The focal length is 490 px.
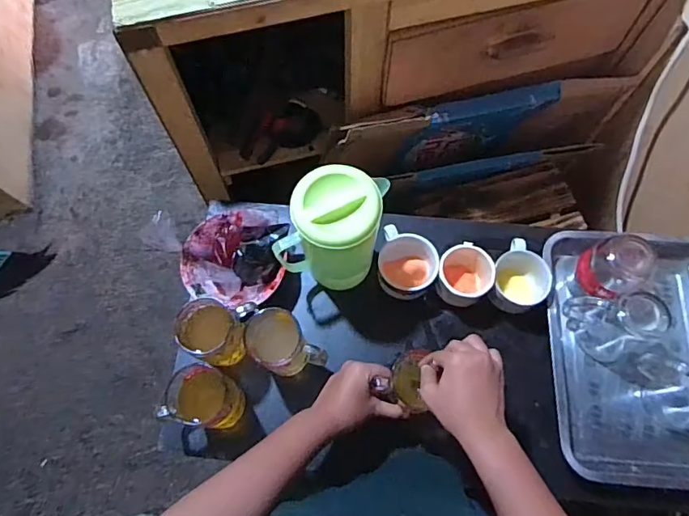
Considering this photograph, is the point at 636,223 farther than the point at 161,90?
Yes

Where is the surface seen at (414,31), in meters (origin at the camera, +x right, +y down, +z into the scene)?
(0.098, -0.319, 0.691)

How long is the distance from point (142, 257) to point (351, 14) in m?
1.255

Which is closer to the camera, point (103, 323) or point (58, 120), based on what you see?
point (103, 323)

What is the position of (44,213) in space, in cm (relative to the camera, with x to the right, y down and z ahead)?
(-104.3, -15.4, 169.2)

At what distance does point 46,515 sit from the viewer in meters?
1.374

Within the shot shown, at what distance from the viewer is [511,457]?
0.479m

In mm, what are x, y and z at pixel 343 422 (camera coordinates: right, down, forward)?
(-1, 198, 590)

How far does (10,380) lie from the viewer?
149.8 cm

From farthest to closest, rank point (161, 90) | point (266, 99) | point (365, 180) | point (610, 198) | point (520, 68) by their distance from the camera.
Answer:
point (610, 198), point (266, 99), point (520, 68), point (161, 90), point (365, 180)

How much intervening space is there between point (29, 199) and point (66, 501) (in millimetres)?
1021

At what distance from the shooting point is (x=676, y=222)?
2.845ft

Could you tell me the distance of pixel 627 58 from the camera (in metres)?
0.846

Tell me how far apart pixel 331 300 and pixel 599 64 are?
2.076 ft

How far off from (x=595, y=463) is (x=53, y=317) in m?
1.560

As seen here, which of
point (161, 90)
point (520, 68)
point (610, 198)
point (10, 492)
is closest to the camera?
point (161, 90)

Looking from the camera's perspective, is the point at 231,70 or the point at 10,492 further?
the point at 10,492

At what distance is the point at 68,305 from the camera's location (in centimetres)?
156.7

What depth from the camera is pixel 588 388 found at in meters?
0.714

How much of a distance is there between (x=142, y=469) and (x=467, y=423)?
1256 millimetres

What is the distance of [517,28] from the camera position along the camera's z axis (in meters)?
0.723

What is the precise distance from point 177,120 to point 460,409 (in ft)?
1.863

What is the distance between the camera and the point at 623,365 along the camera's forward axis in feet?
2.377
